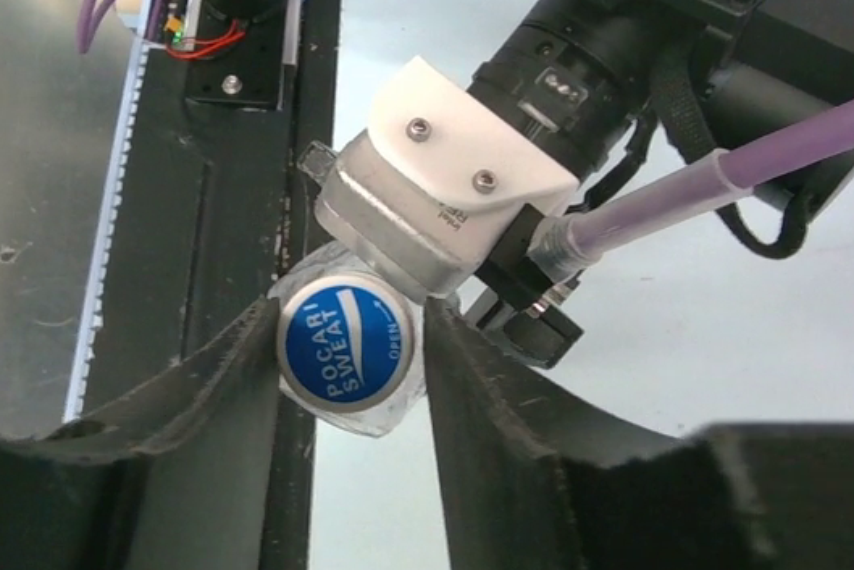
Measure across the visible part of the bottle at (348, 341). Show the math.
Physical span ≈ 3.1 cm
Edge pixels: (299, 403), (391, 287)
Span in pixels = √((391 − 299)² + (403 − 287)²) = 148 px
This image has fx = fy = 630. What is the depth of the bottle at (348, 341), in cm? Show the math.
Depth = focal length × physical span ÷ span in pixels = 630 × 3.1 ÷ 148 = 13.2 cm
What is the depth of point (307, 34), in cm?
52.4
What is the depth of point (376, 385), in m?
0.129
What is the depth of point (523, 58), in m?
0.219
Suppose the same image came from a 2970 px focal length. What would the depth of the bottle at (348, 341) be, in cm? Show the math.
Depth = focal length × physical span ÷ span in pixels = 2970 × 3.1 ÷ 148 = 62.2 cm
